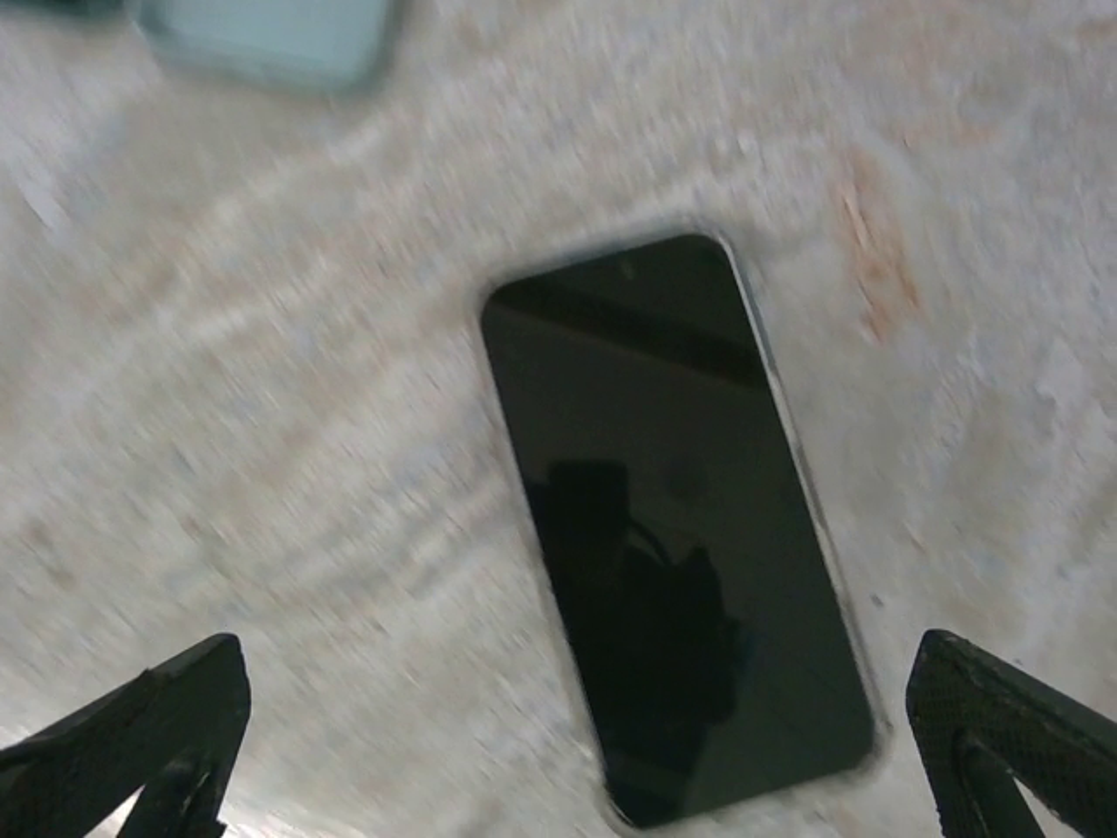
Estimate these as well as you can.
how long is the thing, the phone near (672, 522)
~14.2 centimeters
I'm about to grab the phone near (672, 522). How wide is it?
~6.8 centimeters
need distance the phone near (672, 522) to the table near (243, 435)
~11.9 centimeters
Can you tell how far the table near (243, 435) is from the camera?
~18.8 centimeters
camera to the phone near (672, 522) distance pls
~17.4 centimeters
